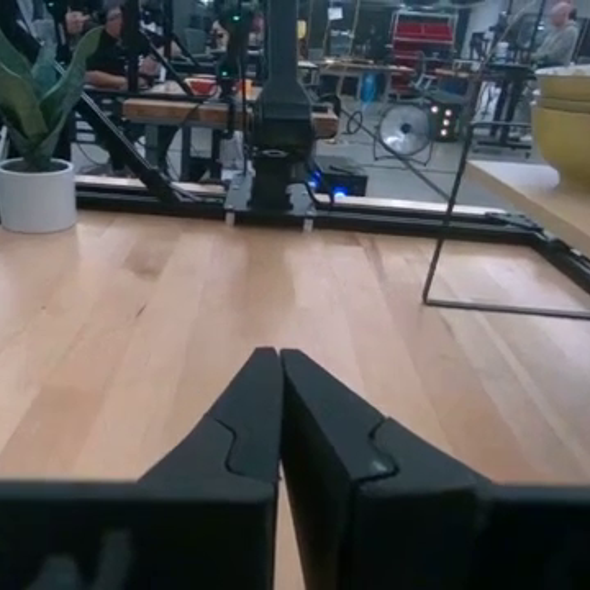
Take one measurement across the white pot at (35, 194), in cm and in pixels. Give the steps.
Physical span: about 7.4 cm
Edge pixels: (36, 172), (36, 231)
Apparent span = 231 - 172 = 59 px
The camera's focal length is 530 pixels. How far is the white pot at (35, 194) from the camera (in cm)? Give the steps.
Distance from the camera = focal length * physical span / apparent span = 530 * 7.4 / 59 = 66.5 cm
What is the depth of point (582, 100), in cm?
36.4
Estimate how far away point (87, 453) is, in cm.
34.9
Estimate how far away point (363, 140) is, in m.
4.538
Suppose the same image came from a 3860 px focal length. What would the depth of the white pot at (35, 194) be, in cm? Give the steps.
Distance from the camera = focal length * physical span / apparent span = 3860 * 7.4 / 59 = 484.1 cm
